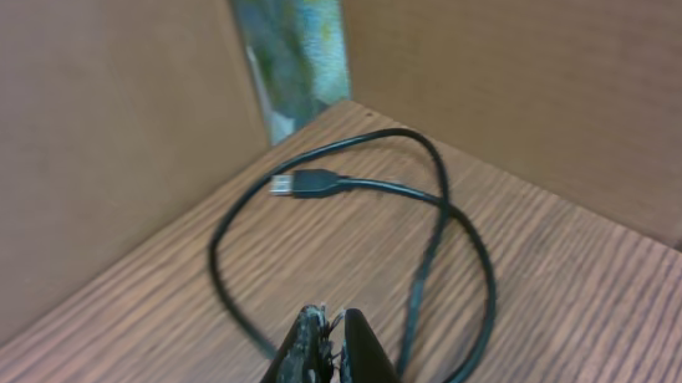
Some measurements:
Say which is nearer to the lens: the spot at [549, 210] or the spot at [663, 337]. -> The spot at [663, 337] is closer to the camera.
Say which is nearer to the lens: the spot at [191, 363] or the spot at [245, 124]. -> The spot at [191, 363] is closer to the camera.
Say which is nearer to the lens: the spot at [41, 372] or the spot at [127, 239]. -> The spot at [41, 372] is closer to the camera.
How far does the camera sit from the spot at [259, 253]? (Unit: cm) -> The camera is 21.9cm from the spot at [259, 253].
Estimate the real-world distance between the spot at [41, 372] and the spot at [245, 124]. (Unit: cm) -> 16.5cm
